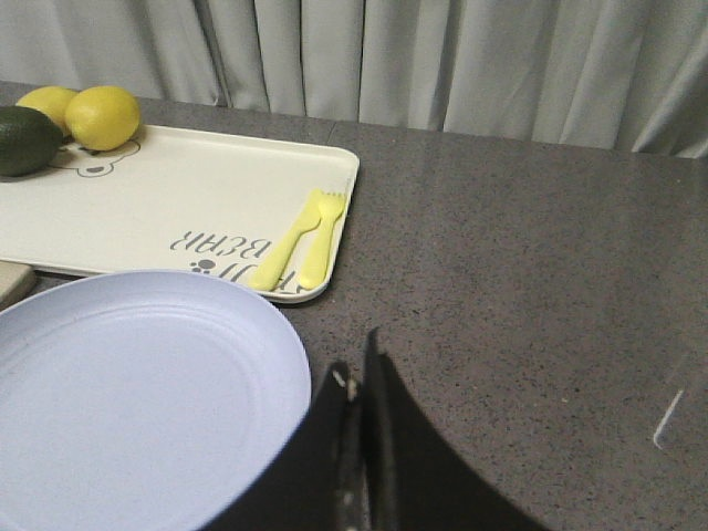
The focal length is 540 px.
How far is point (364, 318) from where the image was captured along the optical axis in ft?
1.39

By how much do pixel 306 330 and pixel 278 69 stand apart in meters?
0.41

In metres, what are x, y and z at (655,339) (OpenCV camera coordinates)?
(0.235, 0.067, 0.423)

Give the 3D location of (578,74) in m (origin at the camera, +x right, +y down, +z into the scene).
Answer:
(0.266, -0.208, 0.643)

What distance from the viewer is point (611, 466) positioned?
33.2 cm

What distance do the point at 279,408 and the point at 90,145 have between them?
1.304 ft

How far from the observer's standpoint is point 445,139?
27.17 inches

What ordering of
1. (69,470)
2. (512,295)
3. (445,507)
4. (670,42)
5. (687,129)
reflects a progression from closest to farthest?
(445,507) < (69,470) < (512,295) < (670,42) < (687,129)

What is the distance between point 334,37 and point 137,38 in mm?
257

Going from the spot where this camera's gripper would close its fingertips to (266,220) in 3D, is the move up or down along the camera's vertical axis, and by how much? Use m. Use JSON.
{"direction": "up", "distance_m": 0.062}

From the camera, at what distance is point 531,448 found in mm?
339

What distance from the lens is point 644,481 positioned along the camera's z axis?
32.5 cm

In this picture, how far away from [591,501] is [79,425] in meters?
0.30

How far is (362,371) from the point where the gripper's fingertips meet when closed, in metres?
0.01

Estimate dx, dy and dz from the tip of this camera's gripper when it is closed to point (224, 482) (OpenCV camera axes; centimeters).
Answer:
(-7.4, 9.7, 19.0)

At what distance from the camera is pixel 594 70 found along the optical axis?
0.63 metres

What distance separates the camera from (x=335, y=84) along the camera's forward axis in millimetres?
693

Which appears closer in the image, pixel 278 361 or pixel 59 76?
pixel 278 361

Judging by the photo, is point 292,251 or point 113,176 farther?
point 113,176

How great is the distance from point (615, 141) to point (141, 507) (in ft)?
2.17

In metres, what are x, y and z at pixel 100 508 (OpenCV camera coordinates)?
(-0.134, 0.136, 0.294)

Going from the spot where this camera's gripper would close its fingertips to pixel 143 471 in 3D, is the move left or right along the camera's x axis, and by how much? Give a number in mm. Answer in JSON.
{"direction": "left", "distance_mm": 120}

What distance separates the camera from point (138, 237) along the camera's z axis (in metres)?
0.48

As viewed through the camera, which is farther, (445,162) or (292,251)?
(445,162)

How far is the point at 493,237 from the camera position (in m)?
0.52

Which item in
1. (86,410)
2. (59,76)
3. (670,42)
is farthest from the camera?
(59,76)

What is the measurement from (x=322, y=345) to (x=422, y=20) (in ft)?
1.37
